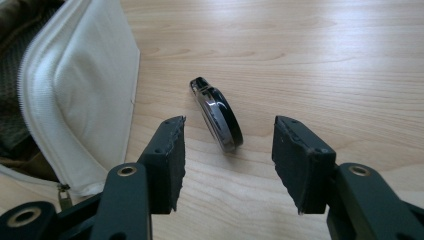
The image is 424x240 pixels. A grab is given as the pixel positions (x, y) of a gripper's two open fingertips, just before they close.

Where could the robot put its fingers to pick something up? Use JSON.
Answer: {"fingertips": [[193, 126], [236, 105]]}

